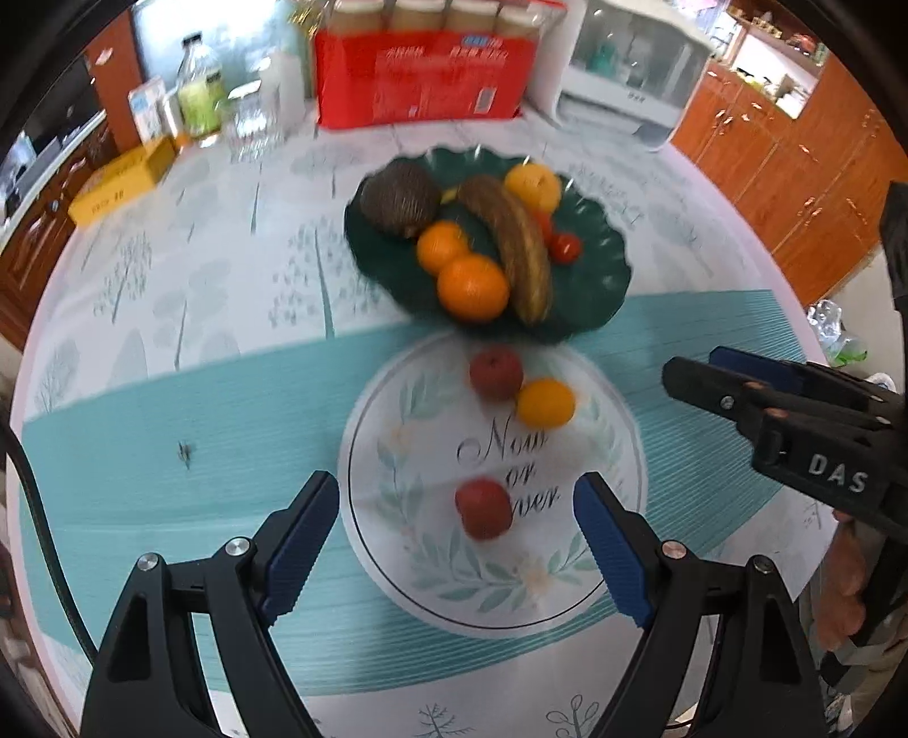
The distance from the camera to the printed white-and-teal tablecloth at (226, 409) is 0.20 m.
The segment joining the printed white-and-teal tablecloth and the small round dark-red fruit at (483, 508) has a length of 0.18 m.
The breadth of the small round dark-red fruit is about 0.03 m.
